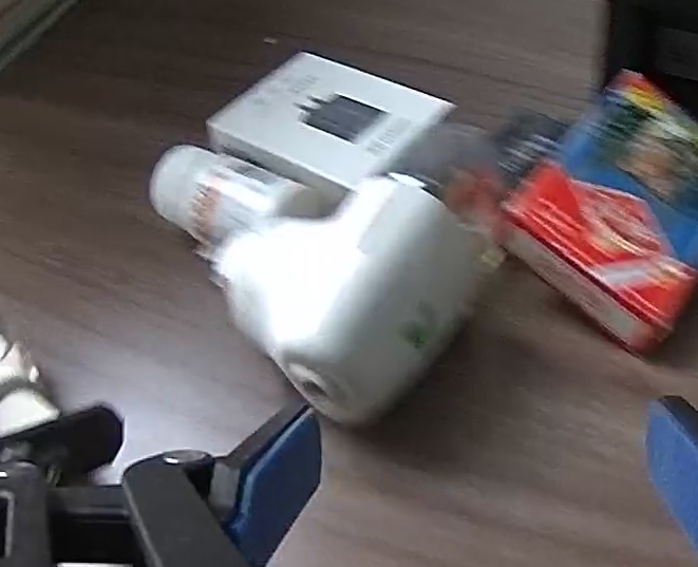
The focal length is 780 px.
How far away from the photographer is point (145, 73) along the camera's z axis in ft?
1.257

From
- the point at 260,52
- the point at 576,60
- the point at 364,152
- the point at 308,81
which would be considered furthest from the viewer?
the point at 260,52

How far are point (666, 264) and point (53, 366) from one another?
207 millimetres

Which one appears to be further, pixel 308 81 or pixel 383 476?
pixel 308 81

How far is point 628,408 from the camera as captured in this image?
222 millimetres

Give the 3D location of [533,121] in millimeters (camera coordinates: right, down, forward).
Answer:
(68, -60, 285)

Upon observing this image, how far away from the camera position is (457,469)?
218 mm

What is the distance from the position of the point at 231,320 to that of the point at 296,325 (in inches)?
2.50

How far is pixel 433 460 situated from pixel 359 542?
0.106 feet

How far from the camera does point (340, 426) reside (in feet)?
0.762

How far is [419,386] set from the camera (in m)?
0.238

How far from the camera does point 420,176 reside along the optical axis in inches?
10.01

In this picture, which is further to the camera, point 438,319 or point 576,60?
point 576,60

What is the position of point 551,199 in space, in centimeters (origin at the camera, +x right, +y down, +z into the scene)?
(6.2, -2.6, 23.6)

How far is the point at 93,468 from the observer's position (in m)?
0.209

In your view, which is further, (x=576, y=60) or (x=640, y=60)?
(x=576, y=60)

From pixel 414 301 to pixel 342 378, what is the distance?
0.092 ft

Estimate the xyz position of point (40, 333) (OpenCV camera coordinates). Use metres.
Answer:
(-0.113, 0.019, 0.272)

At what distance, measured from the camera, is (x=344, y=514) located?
0.213 m

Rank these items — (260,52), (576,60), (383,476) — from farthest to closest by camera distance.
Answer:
(260,52)
(576,60)
(383,476)

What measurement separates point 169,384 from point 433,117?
13.4cm

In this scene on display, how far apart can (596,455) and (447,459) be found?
42mm

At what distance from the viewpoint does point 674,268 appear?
0.230 m
